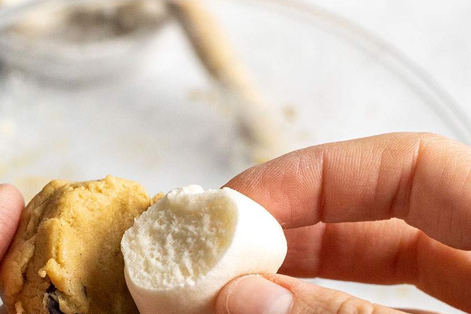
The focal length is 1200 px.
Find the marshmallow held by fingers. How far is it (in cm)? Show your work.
Location: (195, 254)
Edges: (132, 296), (263, 207)
Span in the image = √((263 - 132)² + (296 - 207)²) = 158 px
Physical span ≈ 3.6 cm
Distance from the camera = focal length · physical span / span in the image = 1200 · 3.6 / 158 = 27.3 cm
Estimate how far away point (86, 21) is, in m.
0.436
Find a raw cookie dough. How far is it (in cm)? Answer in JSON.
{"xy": [98, 313], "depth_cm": 29.9}
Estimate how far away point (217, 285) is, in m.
0.271
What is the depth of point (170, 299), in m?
0.273
